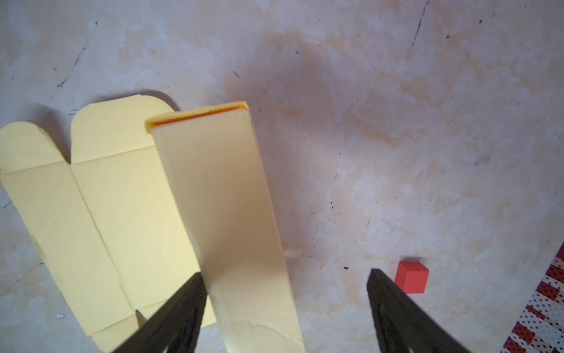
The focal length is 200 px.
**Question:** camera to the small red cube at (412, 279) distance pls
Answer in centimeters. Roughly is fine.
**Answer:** The camera is 23 cm from the small red cube at (412, 279).

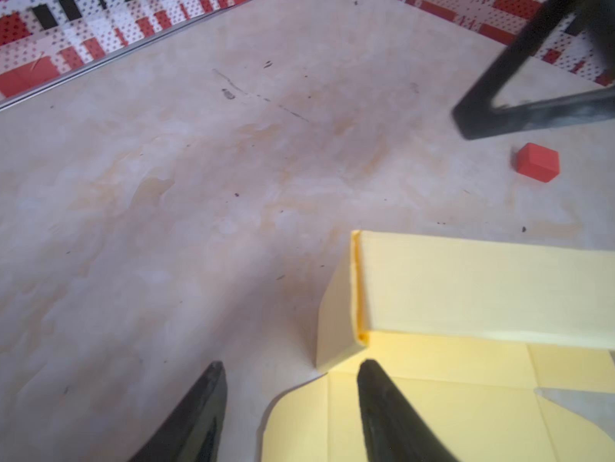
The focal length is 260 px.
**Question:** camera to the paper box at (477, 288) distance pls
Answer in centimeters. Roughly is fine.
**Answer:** The camera is 10 cm from the paper box at (477, 288).

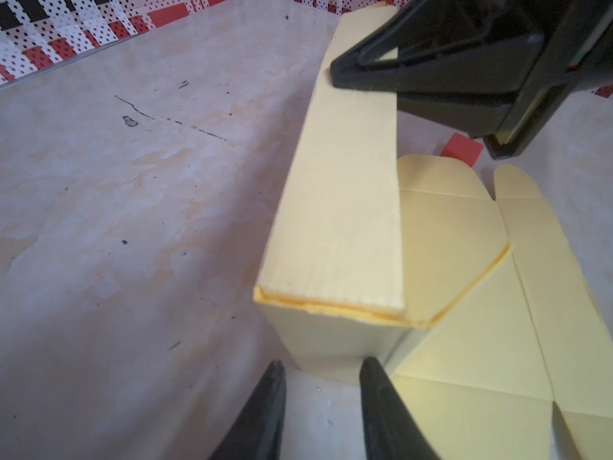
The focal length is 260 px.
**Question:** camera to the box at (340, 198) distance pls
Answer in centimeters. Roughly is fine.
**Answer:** The camera is 9 cm from the box at (340, 198).

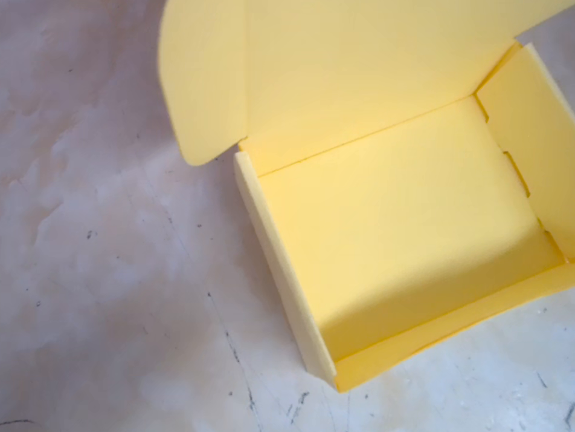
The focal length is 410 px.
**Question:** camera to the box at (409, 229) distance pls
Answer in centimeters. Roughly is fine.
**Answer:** The camera is 23 cm from the box at (409, 229).

